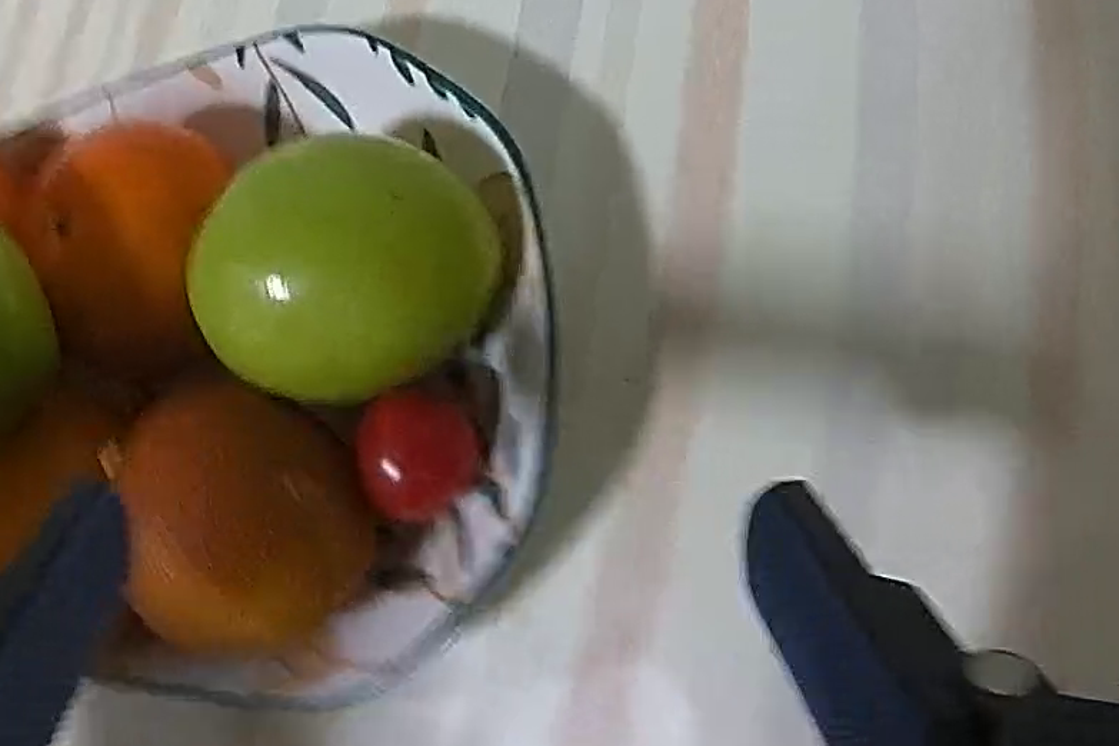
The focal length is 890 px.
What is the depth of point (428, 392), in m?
0.165
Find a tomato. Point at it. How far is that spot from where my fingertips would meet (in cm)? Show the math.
Where the fingertips would meet: pixel (441, 497), depth ~ 12.9 cm
Tomato: pixel (420, 452), depth ~ 15.9 cm
Ahead = object depth - fingertip depth = 15.9 - 12.9 = 3.0 cm
Right of the fingertips ~ -0.4 cm
Down from the fingertips ~ 0.0 cm
Distance = sqrt(ahead**2 + right**2 + down**2) = sqrt(3.0**2 + (-0.4)**2 + 0.0**2) = 3.0 cm
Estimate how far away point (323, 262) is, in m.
0.153
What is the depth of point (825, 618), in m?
0.083
